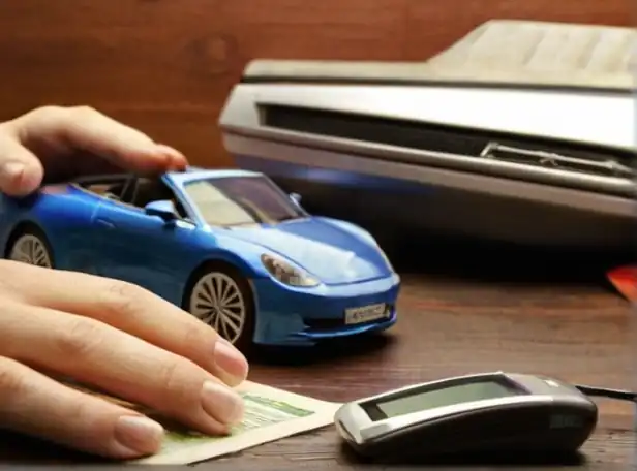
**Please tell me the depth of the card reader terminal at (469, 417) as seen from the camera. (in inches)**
19.8 inches

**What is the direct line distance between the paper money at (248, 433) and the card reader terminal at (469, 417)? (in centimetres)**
7.9 centimetres

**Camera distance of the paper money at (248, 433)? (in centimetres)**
53.1 centimetres

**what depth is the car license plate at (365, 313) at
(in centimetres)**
60.7 centimetres

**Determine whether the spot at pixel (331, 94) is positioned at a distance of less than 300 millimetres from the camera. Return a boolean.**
false

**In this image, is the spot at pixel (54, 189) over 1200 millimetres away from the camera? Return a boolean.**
false

